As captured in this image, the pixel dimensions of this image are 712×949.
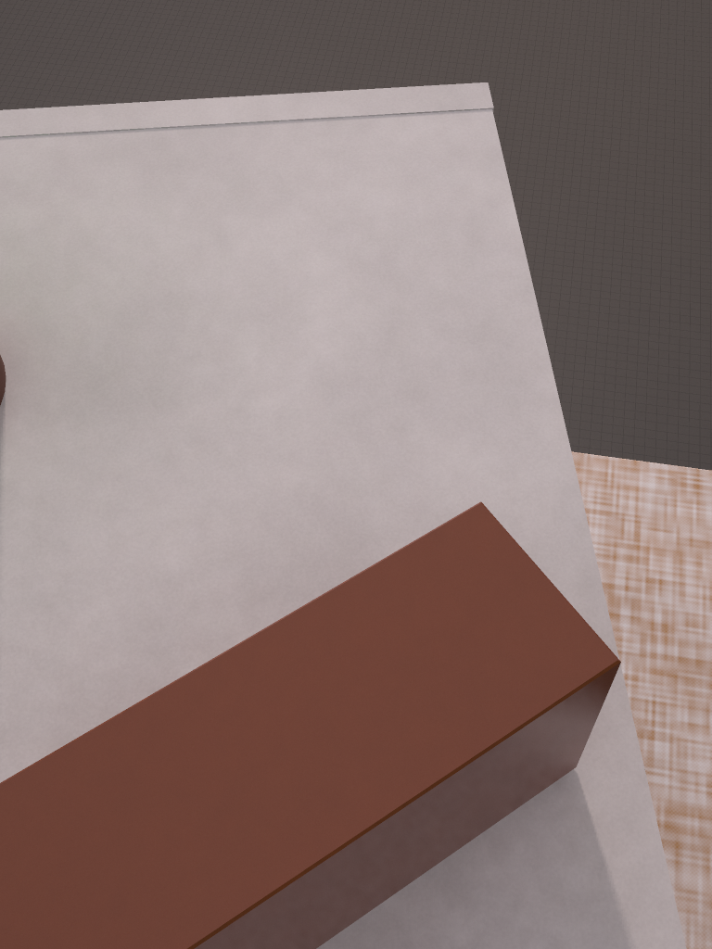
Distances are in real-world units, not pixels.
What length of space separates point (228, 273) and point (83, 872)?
0.19 meters

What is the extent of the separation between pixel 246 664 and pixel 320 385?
0.12m

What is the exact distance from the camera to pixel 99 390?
1.011 ft

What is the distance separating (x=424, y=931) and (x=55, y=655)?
0.339 ft

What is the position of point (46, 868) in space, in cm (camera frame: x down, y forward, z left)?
(6.3, 18.3, 5.0)

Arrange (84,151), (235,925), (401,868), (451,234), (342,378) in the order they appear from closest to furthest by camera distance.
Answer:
(235,925) → (401,868) → (342,378) → (451,234) → (84,151)

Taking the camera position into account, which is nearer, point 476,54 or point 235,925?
point 235,925

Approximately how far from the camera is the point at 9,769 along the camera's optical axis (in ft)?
0.81

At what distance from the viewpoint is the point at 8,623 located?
0.27 m

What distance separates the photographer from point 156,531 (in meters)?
0.28

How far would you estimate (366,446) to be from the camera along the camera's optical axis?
29.7 centimetres

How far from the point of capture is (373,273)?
0.33 meters

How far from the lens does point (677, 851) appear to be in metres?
0.58

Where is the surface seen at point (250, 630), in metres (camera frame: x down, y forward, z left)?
(0.037, 0.267, 0.025)

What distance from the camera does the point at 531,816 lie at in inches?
9.50

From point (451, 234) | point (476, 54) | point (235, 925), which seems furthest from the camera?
point (476, 54)

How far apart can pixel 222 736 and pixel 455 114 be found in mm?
247

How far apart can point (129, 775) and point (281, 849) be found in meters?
0.03

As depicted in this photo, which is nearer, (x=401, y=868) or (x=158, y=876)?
(x=158, y=876)

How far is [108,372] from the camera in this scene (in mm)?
312

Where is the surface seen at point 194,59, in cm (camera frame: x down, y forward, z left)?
(-72.7, 199.3, 28.4)

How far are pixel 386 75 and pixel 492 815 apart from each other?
6.202 ft

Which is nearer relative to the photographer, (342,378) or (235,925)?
(235,925)
